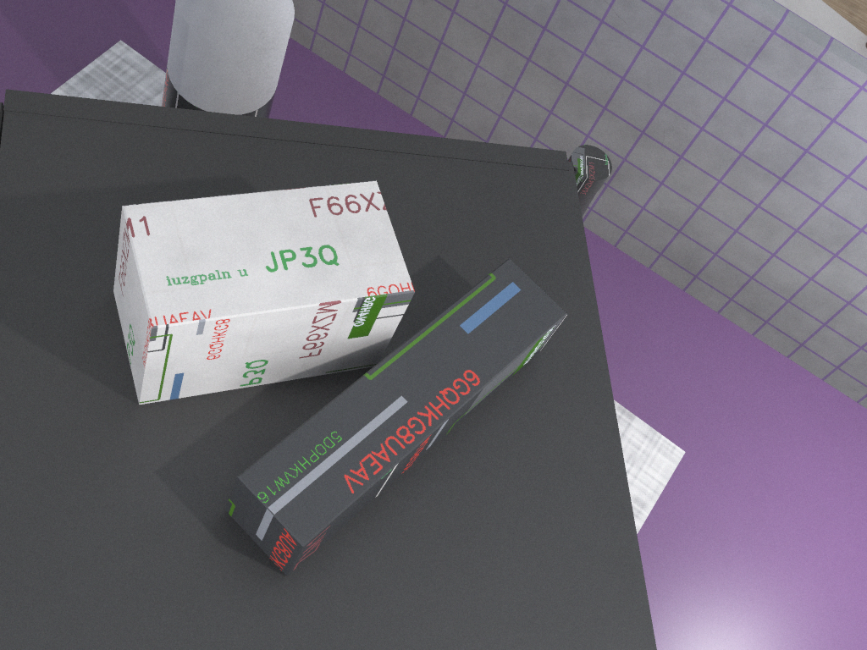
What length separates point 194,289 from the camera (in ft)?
1.705

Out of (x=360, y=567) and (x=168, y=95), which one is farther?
(x=168, y=95)

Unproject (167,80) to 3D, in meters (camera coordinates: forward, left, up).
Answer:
(0.952, 0.211, 0.194)

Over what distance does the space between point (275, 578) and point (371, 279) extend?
143 mm

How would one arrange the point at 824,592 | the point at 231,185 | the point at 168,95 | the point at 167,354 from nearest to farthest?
the point at 167,354 < the point at 231,185 < the point at 168,95 < the point at 824,592

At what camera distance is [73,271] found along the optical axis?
23.36 inches

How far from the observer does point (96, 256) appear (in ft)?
1.971

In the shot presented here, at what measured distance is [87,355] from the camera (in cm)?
57.3

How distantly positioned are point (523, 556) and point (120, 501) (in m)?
0.193

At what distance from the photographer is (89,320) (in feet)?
1.912

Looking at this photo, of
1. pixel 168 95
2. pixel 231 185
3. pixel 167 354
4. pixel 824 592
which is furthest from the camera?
pixel 824 592

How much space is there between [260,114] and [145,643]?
21.37 inches

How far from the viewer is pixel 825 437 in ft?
3.764

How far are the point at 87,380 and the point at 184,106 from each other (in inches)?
16.79

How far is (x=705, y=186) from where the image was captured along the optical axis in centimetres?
127.4

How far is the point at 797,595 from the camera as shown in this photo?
1.054 m

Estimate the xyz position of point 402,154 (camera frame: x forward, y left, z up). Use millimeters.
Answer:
(688, 18, 98)

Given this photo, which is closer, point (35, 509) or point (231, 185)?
point (35, 509)

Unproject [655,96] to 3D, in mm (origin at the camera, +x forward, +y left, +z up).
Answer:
(1221, -226, 233)

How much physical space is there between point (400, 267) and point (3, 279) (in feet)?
0.639

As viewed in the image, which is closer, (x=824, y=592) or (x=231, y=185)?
(x=231, y=185)

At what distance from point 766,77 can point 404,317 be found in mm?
649

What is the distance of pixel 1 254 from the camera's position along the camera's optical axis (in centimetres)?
58.7
